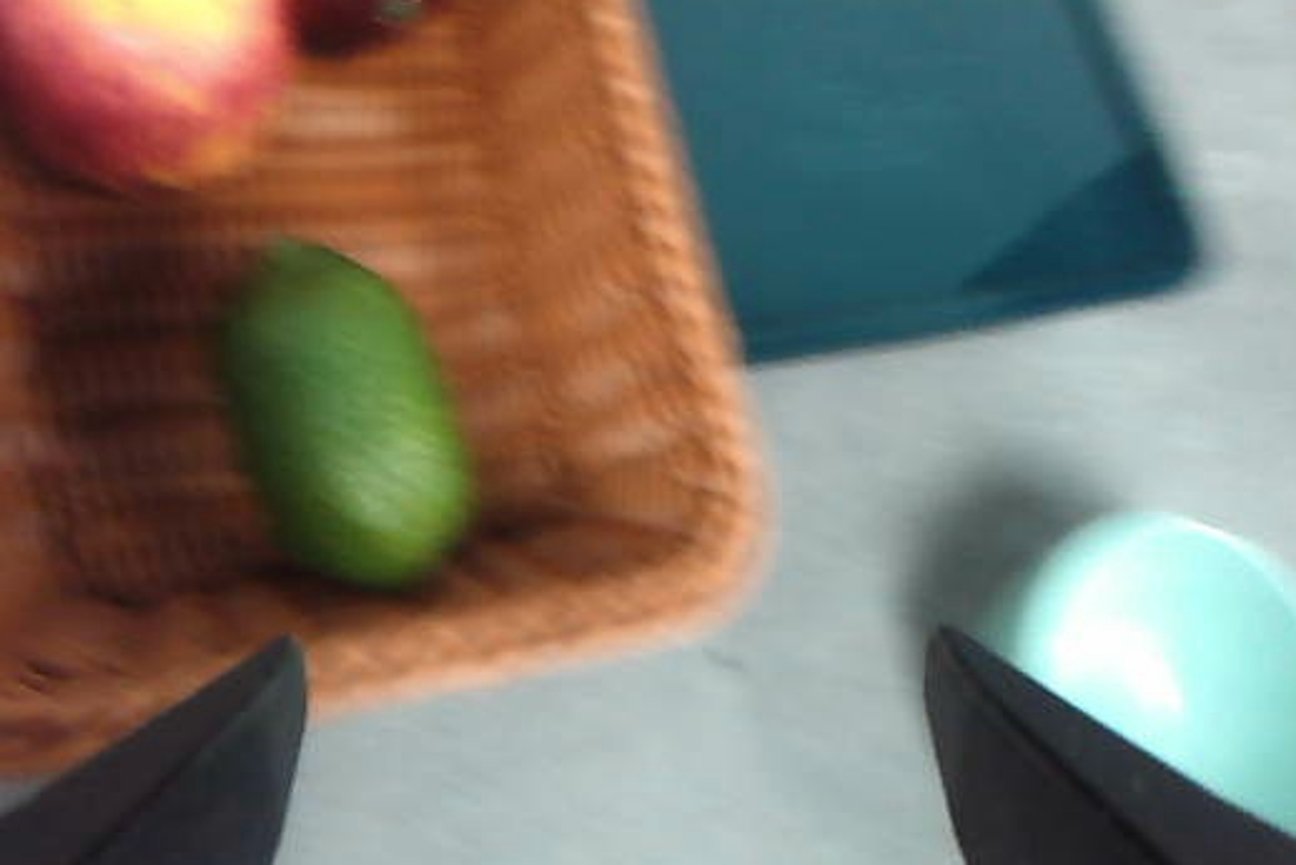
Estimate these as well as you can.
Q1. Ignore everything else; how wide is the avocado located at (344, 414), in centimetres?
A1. 4.9 cm.

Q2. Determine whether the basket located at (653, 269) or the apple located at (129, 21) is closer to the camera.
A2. The apple.

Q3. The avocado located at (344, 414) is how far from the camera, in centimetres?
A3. 25.5 cm.

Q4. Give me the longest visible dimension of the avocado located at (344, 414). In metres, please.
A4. 0.088 m.

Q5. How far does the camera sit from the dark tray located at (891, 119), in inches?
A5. 16.5 in.

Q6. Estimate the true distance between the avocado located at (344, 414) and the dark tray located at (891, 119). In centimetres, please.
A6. 25.4 cm.

